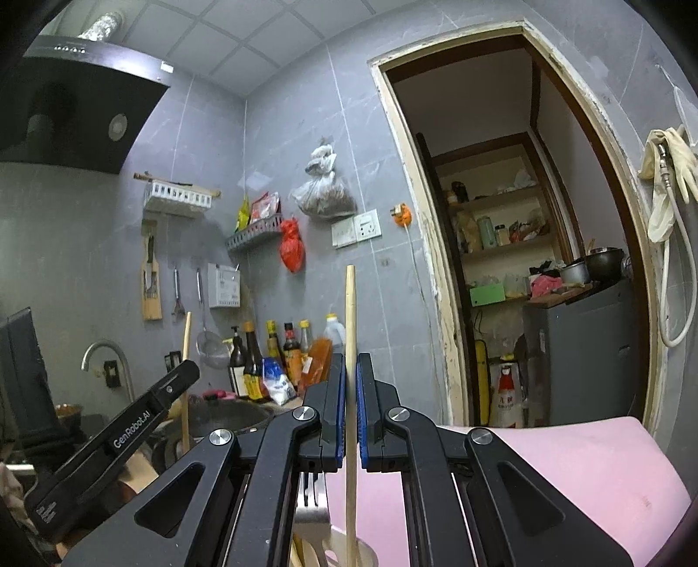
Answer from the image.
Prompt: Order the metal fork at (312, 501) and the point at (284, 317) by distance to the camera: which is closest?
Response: metal fork at (312, 501)

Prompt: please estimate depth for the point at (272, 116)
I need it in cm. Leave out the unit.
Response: 108.1

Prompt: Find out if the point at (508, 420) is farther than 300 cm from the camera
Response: No

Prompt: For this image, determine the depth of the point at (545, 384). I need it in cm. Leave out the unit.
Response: 89.0

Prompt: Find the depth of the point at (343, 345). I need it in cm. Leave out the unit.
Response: 77.3

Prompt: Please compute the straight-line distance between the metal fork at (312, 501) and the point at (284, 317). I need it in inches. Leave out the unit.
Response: 35.7

